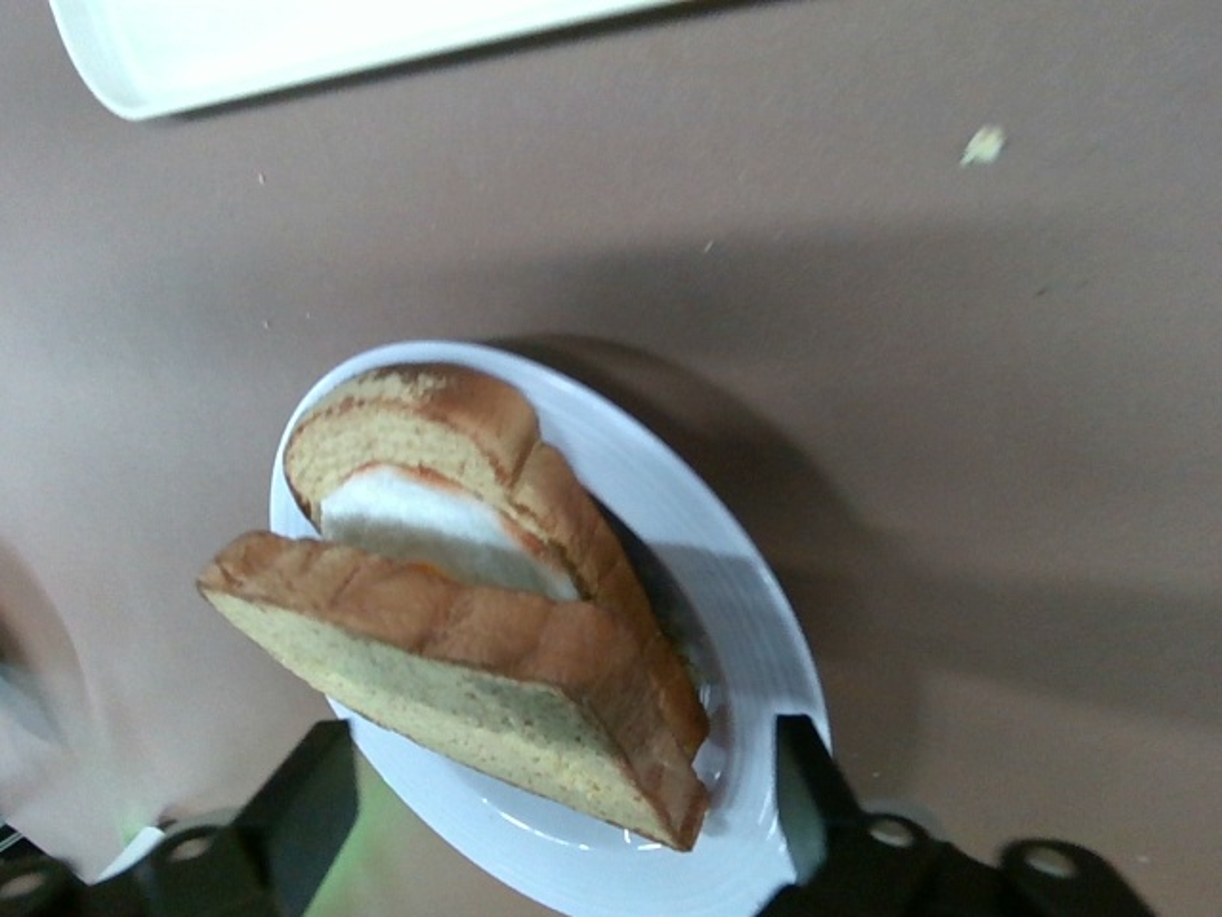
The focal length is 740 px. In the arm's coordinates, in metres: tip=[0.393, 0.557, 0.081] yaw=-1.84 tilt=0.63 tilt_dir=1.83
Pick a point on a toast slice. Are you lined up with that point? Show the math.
Toast slice: at (524, 686)
Going straight down, the gripper lands at: (566, 730)
Error right in the image: about -0.005 m
Error up in the image: about 0.016 m
Image right, in the arm's axes = (cos(yaw), sin(yaw)) = (cos(-1.84), sin(-1.84)) = (-0.266, -0.964)
Image up, in the arm's axes = (-sin(yaw), cos(yaw)) = (0.964, -0.266)
Move = error right * image right + error up * image up = -0.005 * (-0.266, -0.964) + 0.016 * (0.964, -0.266) = (0.017, 0.001) m
New position = tip + move = (0.393, 0.557) + (0.017, 0.001) = (0.410, 0.558) m
Length of the move = sqrt(0.017^2 + 0.001^2) = 0.017 m
Lined up (within 0.02 m)? 0.017 < 0.02, so yes
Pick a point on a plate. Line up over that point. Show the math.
Plate: at (583, 868)
Going straight down, the gripper lands at: (566, 730)
Error right in the image: about -0.028 m (as if seen from straight overhead; perspective puts the point's pixel right of the landing spot)
Error up in the image: about -0.113 m
Image right, in the arm's axes = (cos(yaw), sin(yaw)) = (cos(-1.84), sin(-1.84)) = (-0.266, -0.964)
Image up, in the arm's axes = (-sin(yaw), cos(yaw)) = (0.964, -0.266)
Move = error right * image right + error up * image up = -0.028 * (-0.266, -0.964) + (-0.113) * (0.964, -0.266) = (-0.101, 0.057) m
New position = tip + move = (0.393, 0.557) + (-0.101, 0.057) = (0.292, 0.614) m
Length of the move = sqrt((-0.101)^2 + 0.057^2) = 0.116 m
Lined up before moving (within 0.02 m)? 0.116 >= 0.02, so no
